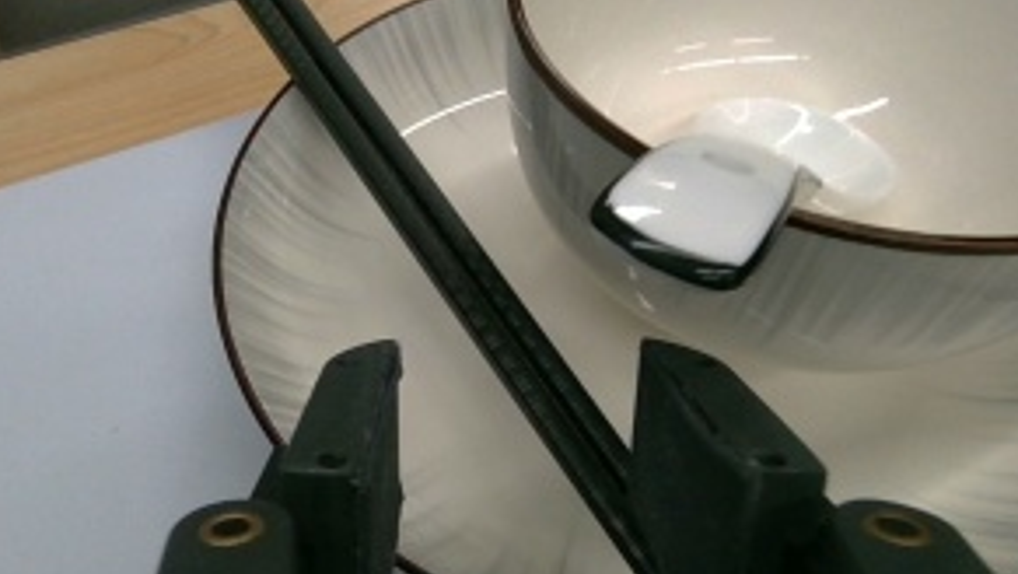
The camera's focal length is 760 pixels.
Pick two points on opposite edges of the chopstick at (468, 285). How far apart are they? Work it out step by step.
Real span ≈ 1.0 cm
Edge pixels: (448, 301), (496, 266)
Span in pixels = √((496 - 448)² + (301 - 266)²) = 59 px
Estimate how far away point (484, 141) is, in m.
0.196
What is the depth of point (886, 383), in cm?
15.6
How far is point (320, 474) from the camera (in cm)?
7.2
